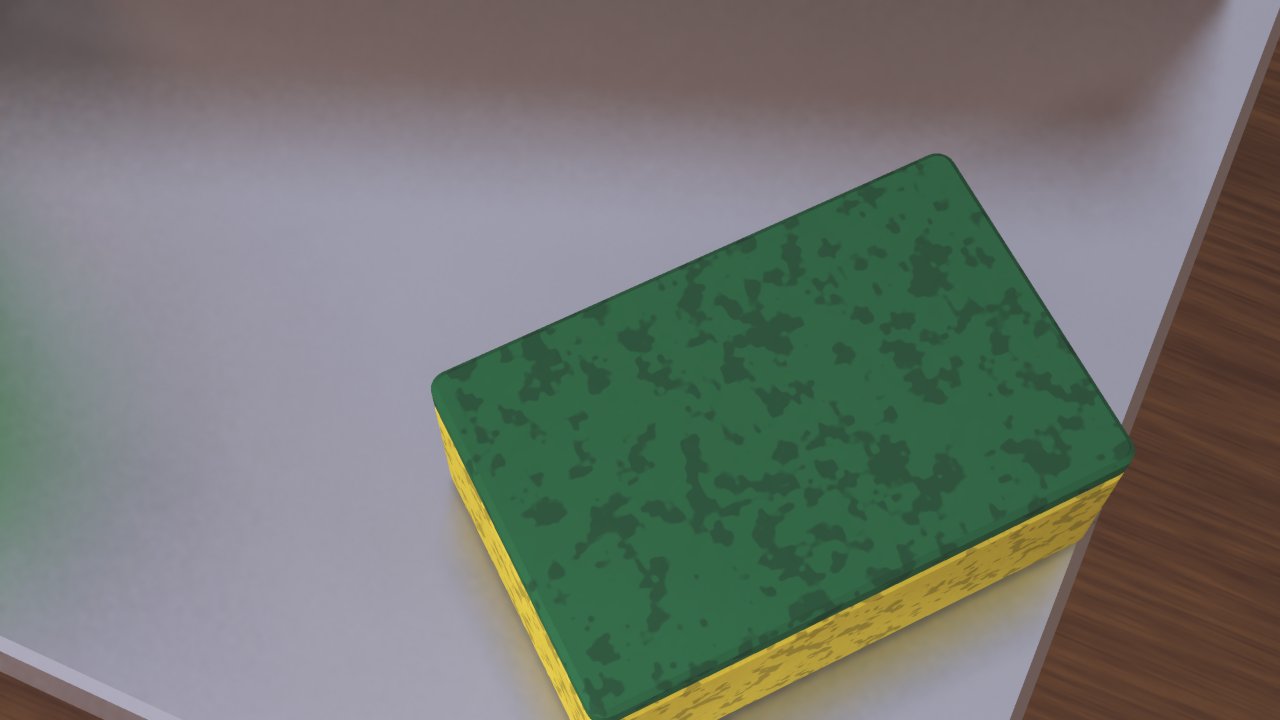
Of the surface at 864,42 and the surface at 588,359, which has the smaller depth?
the surface at 588,359
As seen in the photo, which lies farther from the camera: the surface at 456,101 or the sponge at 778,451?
the surface at 456,101
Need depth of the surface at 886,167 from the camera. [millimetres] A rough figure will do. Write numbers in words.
three hundred sixty millimetres
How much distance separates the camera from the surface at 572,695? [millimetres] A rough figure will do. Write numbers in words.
two hundred ninety-five millimetres
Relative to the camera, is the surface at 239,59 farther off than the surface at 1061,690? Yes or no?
no
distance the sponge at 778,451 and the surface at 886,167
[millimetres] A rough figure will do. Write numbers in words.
eighty-three millimetres
